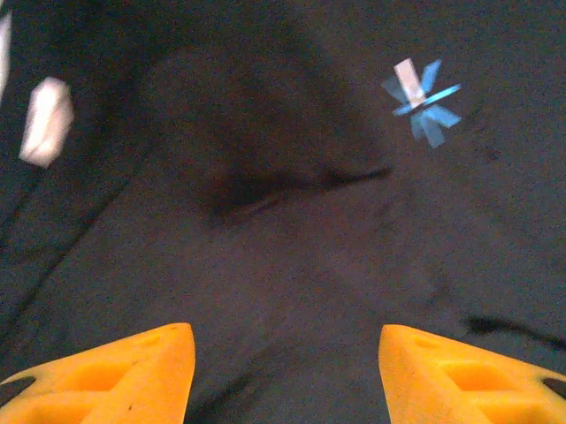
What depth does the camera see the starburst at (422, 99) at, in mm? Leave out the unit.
210
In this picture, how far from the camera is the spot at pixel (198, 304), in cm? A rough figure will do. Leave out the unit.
18
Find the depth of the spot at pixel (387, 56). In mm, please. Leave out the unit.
205
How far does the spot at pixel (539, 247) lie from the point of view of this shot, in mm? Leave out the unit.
228
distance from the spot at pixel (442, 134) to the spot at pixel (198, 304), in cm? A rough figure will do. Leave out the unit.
17
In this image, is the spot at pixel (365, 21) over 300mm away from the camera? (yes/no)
No.
